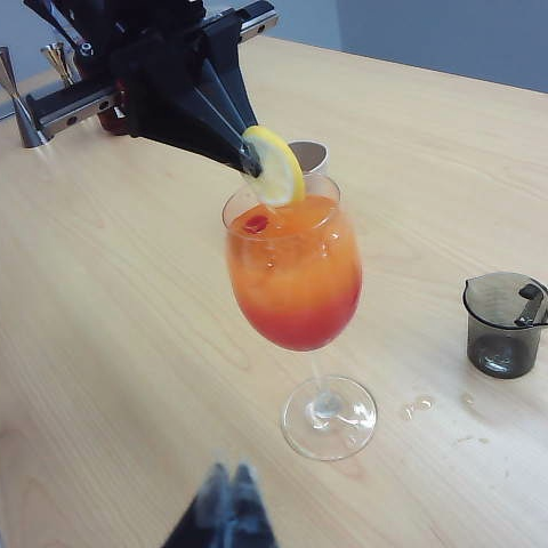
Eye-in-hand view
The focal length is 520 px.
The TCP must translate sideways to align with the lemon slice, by 0.3cm to the right.
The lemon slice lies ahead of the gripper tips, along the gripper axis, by 21.1cm.
